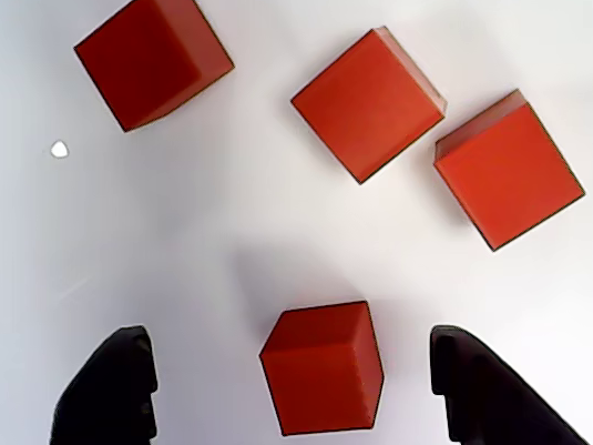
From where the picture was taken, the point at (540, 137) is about 10.4 centimetres away.
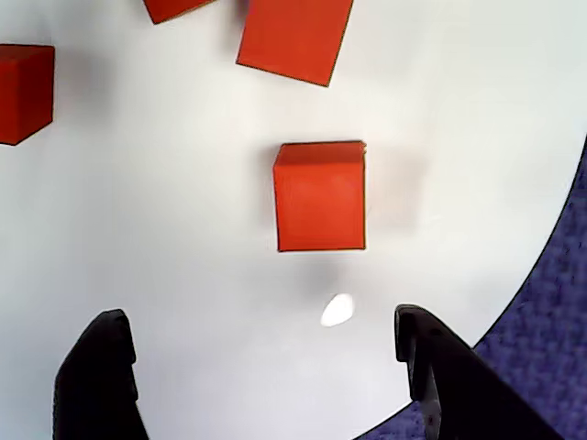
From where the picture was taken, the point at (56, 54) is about 12.3 centimetres away.
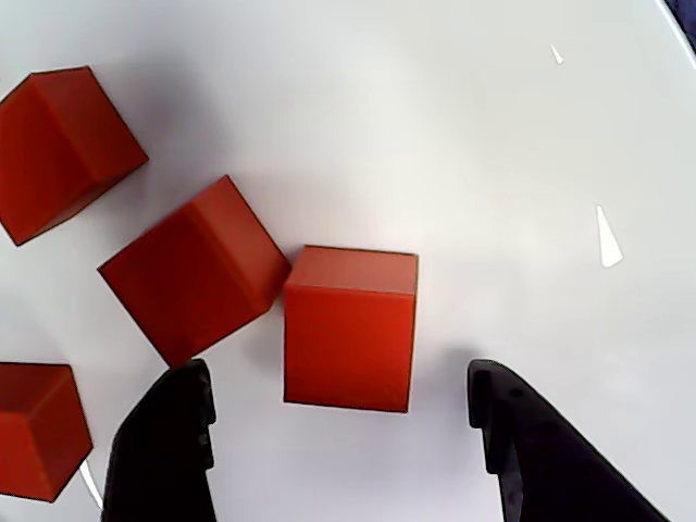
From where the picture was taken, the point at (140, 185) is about 10.7 centimetres away.
